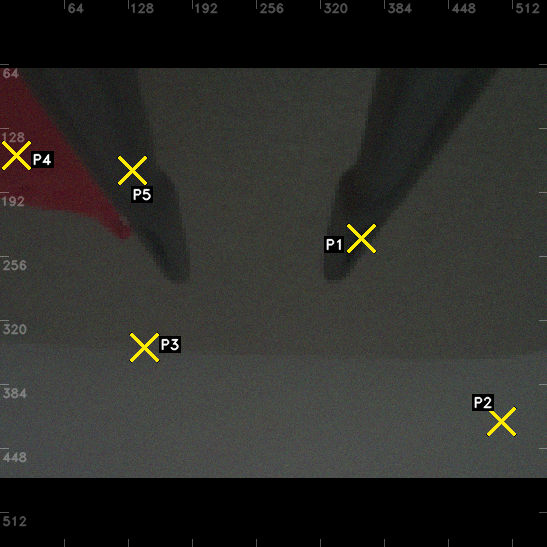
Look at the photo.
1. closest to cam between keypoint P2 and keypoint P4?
keypoint P4
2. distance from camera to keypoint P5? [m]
~0.068 meters
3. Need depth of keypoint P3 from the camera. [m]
~0.464 meters
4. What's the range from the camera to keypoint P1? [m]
~0.090 meters
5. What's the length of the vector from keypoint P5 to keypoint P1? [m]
~0.057 meters
